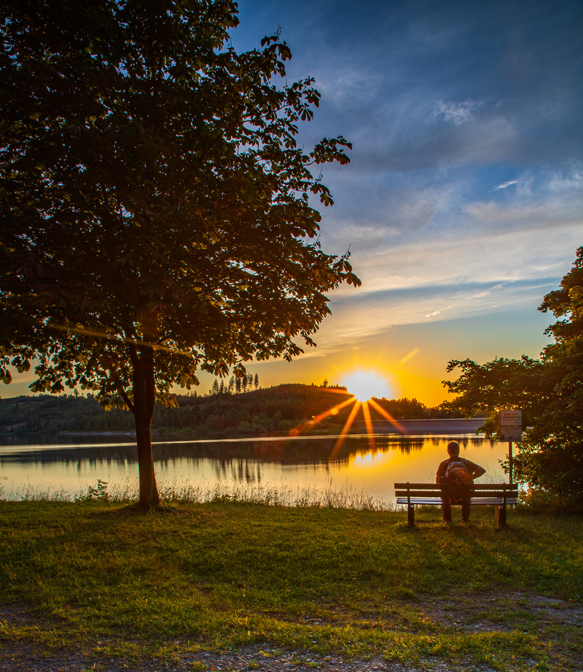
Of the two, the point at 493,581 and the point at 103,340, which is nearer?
the point at 493,581

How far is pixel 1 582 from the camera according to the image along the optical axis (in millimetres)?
5922

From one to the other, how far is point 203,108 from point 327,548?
7.87 m

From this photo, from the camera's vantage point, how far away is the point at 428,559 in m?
6.78

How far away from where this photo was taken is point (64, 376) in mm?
11336

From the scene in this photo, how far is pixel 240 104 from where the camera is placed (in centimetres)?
976

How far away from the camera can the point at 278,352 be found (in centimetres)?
1083

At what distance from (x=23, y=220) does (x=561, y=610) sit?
30.8ft

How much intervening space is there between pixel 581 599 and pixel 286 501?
33.6 ft

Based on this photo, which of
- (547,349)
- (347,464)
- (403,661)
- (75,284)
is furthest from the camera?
(347,464)

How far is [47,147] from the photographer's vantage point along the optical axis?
26.9 ft

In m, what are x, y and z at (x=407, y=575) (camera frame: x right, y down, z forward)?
(1.53, 3.17, 6.10)

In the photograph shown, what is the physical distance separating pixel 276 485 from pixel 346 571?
55.8ft

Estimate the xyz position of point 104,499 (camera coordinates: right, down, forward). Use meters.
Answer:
(-5.67, 4.95, 13.98)

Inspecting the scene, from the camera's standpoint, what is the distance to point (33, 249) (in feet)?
24.9

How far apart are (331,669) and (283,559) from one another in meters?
3.26

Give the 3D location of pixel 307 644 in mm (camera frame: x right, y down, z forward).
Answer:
(141, 2740, 4090)

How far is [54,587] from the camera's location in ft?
18.6

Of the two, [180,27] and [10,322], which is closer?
[10,322]

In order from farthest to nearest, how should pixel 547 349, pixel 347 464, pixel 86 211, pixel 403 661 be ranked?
pixel 347 464
pixel 547 349
pixel 86 211
pixel 403 661

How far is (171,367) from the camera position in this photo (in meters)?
12.3

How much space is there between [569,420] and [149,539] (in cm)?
1067

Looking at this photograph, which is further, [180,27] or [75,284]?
[180,27]
